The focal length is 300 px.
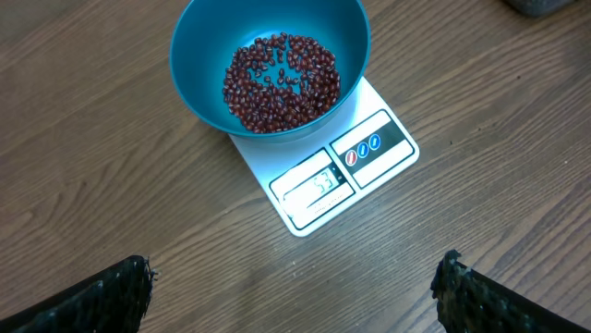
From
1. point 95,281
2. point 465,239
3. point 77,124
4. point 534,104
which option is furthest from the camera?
point 77,124

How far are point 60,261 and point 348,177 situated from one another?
322mm

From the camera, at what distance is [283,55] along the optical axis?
12.24 inches

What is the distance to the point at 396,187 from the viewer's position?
1.004 ft

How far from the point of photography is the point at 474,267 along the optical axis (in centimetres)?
28.0

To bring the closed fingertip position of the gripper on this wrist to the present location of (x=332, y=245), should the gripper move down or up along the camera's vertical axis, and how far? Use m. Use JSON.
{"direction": "down", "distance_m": 0.044}

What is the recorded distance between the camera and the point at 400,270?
28.5 centimetres

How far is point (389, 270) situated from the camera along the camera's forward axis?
0.286m

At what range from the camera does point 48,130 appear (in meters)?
0.368

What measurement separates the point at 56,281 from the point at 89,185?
106 mm

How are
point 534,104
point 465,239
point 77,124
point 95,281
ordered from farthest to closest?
point 77,124
point 534,104
point 465,239
point 95,281

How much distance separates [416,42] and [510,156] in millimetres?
162

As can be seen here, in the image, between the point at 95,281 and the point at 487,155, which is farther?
the point at 487,155

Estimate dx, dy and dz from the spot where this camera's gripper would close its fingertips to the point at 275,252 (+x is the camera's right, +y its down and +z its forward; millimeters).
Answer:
(-20, 52, 206)

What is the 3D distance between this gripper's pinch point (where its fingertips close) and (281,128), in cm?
20.9

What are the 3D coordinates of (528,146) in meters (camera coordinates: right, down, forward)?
(0.237, -0.021, 0.303)

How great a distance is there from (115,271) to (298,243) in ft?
0.763

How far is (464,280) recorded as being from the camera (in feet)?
0.271

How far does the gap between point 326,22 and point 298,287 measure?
0.260m

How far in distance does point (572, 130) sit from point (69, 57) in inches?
23.67

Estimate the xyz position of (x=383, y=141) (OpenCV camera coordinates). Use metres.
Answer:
(0.087, -0.025, 0.301)

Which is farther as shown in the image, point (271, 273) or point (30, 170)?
point (30, 170)

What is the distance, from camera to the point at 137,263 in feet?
0.293

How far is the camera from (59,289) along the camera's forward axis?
314 millimetres

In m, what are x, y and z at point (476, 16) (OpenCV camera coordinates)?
(0.211, -0.177, 0.348)

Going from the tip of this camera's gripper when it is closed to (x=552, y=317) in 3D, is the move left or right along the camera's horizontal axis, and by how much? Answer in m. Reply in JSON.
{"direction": "right", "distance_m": 0.053}
